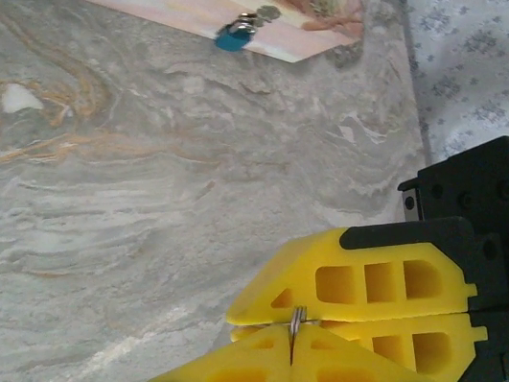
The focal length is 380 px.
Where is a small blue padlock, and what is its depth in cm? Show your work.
Pixel: (236, 35)
Edges: (231, 23), (246, 43)
Size in pixels = √((246 - 231)² + (43 - 23)²) = 25 px
True size ≈ 2.2 cm
Distance from the camera = focal length × true size / size in pixels = 380 × 2.2 / 25 = 33.4 cm
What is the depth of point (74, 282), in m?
0.254
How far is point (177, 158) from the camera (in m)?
0.314
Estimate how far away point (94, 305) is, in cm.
26.3
